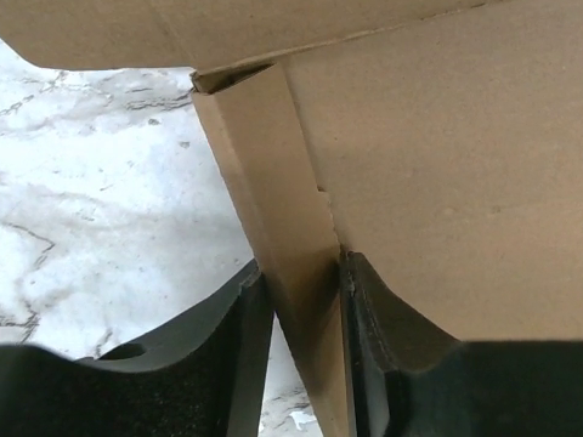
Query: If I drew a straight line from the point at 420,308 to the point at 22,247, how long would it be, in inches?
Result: 5.1 inches
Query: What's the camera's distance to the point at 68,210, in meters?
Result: 0.152 meters
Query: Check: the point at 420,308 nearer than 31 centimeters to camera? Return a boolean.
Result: True
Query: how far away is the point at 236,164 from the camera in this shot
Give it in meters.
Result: 0.106 meters
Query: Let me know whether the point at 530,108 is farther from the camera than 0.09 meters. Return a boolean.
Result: True
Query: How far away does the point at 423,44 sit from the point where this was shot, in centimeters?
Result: 11.9 centimeters
